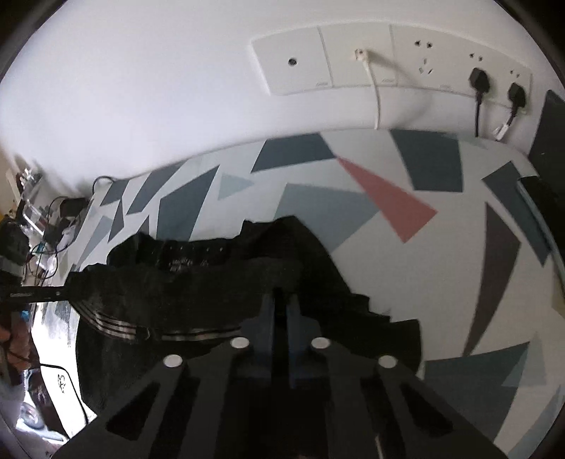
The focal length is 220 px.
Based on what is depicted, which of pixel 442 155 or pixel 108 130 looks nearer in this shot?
pixel 442 155

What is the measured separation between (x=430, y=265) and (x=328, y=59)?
0.24m

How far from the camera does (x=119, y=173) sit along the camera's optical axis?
16.26 inches

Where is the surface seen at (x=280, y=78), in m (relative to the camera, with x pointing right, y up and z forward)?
(0.000, 0.204, 0.218)

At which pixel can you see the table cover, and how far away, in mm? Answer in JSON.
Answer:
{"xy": [405, 265], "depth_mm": 147}

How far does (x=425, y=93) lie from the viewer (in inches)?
7.11

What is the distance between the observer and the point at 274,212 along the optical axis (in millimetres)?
214

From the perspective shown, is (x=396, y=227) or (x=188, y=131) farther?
(x=188, y=131)

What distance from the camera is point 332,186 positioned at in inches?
8.27

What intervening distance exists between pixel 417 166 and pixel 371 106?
0.343ft

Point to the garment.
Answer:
[211,282]

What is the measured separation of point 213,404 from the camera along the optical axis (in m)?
0.05

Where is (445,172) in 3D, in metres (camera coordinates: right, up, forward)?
(0.177, 0.074, 0.175)

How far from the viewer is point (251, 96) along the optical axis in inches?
9.73

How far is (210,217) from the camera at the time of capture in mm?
240

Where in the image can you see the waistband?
(117,326)

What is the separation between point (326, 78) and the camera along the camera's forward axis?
8.15 inches

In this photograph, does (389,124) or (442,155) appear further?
(389,124)

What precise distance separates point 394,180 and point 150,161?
0.44 meters

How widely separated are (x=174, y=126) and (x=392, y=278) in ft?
1.24

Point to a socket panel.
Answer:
(388, 59)
